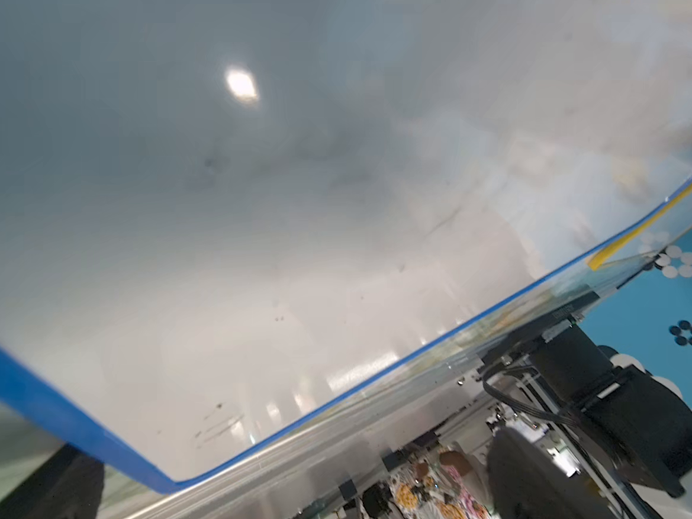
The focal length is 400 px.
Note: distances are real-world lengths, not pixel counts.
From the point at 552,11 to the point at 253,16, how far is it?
4.5 cm

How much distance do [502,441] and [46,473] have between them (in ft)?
0.316

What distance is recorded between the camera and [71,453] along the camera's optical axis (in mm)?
79

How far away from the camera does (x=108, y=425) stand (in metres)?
0.090

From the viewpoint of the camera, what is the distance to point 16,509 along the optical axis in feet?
0.209

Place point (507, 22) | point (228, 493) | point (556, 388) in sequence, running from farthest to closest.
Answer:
point (556, 388), point (228, 493), point (507, 22)

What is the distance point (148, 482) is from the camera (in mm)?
139

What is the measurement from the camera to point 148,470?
5.07 inches

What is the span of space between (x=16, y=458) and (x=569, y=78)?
0.133 metres

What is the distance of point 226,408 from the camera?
124 mm

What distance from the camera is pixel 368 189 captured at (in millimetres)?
69

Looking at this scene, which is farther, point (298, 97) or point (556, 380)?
point (556, 380)

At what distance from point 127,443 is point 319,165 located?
94 millimetres

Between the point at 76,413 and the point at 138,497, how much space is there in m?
0.093

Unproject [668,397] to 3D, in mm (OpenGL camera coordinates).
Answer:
(302, -122, -446)

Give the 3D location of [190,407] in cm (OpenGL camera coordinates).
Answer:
(-4.4, -3.9, -10.9)

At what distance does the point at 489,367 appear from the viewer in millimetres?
472

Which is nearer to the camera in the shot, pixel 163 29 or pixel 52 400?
pixel 163 29

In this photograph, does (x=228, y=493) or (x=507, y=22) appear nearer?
(x=507, y=22)

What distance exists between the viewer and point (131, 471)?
0.122 m

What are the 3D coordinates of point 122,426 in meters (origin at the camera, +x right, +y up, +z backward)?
(-0.056, -0.039, -0.095)

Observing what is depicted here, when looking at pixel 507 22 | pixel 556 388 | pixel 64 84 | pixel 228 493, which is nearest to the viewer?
pixel 64 84

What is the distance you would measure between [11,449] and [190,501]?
146 mm
